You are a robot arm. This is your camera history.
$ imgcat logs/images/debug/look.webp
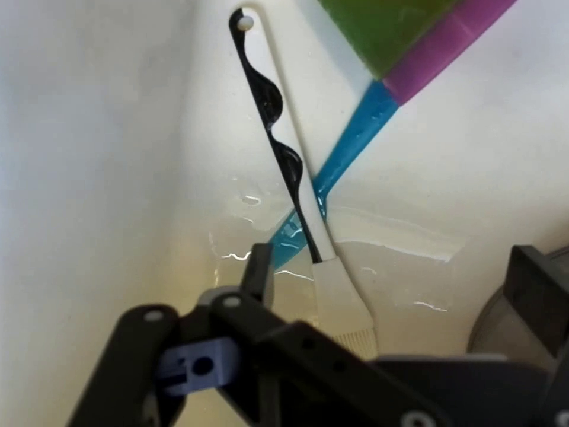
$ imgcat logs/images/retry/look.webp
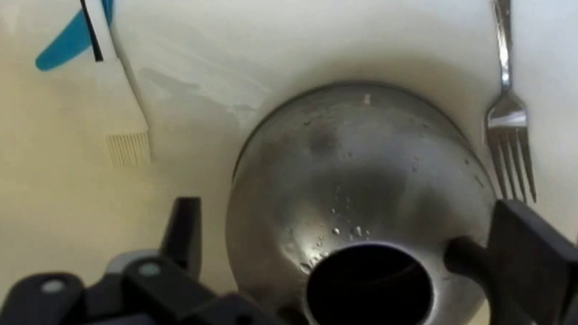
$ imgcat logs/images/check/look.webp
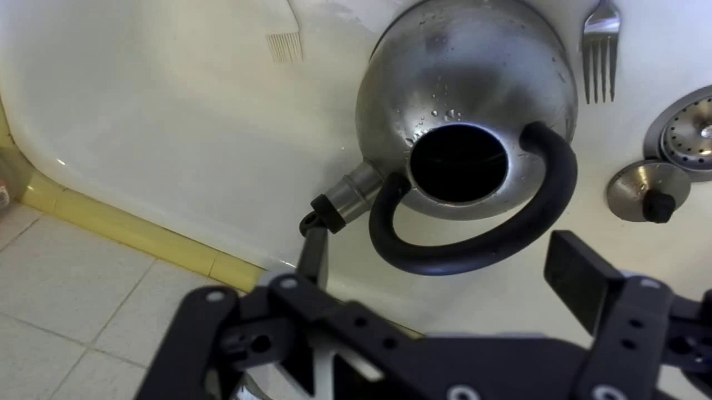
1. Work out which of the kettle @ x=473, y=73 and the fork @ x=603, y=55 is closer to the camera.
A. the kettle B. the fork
A.
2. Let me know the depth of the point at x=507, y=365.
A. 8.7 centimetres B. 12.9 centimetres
A.
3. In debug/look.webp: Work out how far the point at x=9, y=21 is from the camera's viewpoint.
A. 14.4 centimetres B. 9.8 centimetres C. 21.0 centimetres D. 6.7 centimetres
A.
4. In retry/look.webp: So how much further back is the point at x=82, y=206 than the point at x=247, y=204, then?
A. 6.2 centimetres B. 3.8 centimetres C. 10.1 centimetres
C.
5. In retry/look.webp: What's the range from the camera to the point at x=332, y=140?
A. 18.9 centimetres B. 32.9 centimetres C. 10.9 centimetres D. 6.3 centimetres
B.
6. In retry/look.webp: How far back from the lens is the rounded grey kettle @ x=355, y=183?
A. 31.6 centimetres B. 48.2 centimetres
A.
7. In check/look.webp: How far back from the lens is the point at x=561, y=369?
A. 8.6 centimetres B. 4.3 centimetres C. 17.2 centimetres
A.
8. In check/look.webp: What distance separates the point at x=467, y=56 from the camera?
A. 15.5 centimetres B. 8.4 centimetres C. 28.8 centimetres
C.
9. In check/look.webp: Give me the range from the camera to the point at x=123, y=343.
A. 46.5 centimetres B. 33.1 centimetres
B.
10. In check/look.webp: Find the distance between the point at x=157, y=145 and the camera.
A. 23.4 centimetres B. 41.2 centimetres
B.
